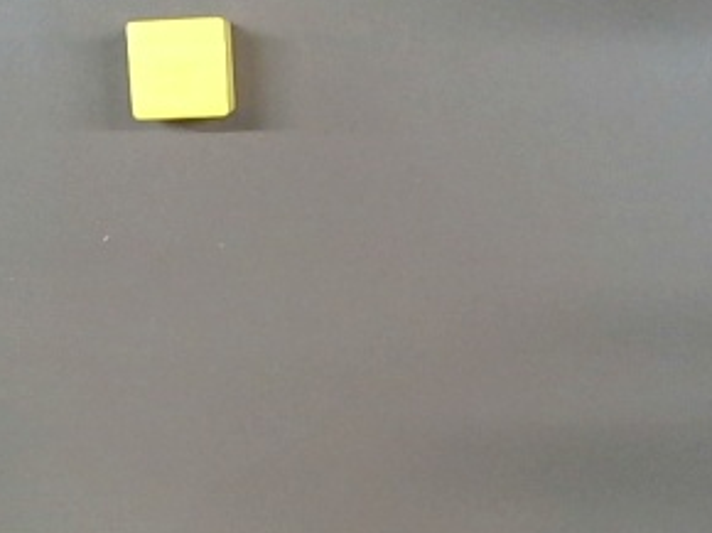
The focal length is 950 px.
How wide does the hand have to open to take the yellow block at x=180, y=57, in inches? about 2.0 inches
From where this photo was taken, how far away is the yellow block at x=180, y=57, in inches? about 18.8 inches
